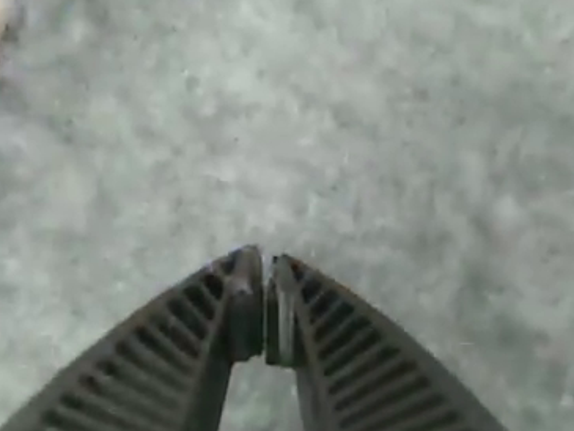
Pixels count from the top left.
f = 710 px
> Please determine whether the spot at (165,408) is closer to the camera than the spot at (309,41). Answer yes or no.
Yes
> the spot at (222,107) further from lens than the spot at (216,293)
Answer yes or no.
Yes
> What distance separates the spot at (41,224) from the camera? Reply in plain English.
I'd say 0.151m.
> distance from camera to the spot at (277,243)? Reply in plain English.
The camera is 0.160m from the spot at (277,243).
> How far from the camera would you say the spot at (524,255) is? Reply in plain English.
It's roughly 0.171m from the lens.
> The spot at (277,243) from the spot at (222,107), distance? Reply in plain English.
roughly 0.034m
